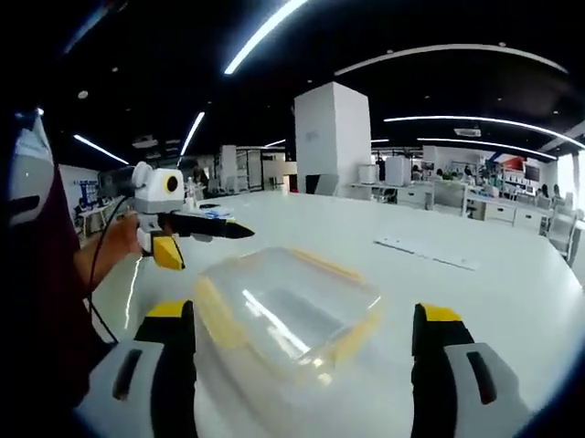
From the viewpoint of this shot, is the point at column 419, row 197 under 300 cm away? yes
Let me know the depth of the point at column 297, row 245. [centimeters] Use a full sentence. From the lens, the point at column 297, row 245 is about 53.5 cm away.
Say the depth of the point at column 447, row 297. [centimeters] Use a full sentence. Looking through the camera, the point at column 447, row 297 is about 24.9 cm away.
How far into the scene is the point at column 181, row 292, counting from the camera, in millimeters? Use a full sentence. Relative to the camera, the point at column 181, row 292 sits at a depth of 297 mm.
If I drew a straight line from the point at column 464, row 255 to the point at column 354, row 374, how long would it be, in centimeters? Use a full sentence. The estimated distance from the point at column 354, row 374 to the point at column 464, row 255 is 44.1 cm.
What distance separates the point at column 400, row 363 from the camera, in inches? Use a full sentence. From the viewpoint of this photo, the point at column 400, row 363 is 6.1 in away.
